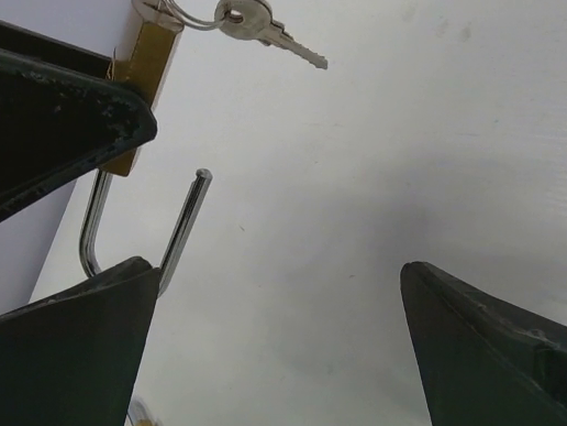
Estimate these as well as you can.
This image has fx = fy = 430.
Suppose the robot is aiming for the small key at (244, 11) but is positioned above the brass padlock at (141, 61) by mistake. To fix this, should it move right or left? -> right
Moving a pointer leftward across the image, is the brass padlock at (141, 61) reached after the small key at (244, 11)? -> yes
